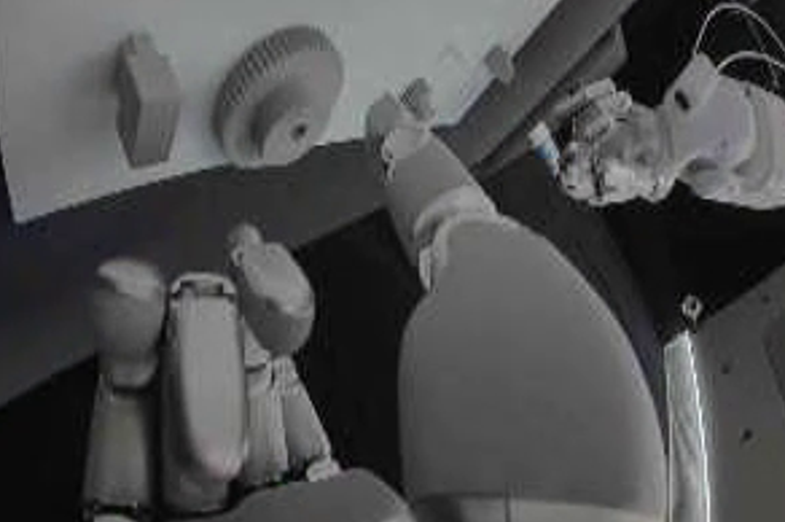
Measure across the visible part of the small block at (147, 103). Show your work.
Actual span ≈ 3.0 cm
Endpoints: (147, 36), (147, 165)
Apparent span = 165 - 36 = 129 px
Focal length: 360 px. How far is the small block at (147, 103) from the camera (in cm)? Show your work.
Depth = focal length × actual span / apparent span = 360 × 3.0 / 129 = 8.4 cm
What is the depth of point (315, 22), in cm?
13.1
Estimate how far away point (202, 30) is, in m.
0.101
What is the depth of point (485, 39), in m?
0.243
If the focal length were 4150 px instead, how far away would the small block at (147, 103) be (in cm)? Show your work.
Depth = focal length × actual span / apparent span = 4150 × 3.0 / 129 = 96.5 cm
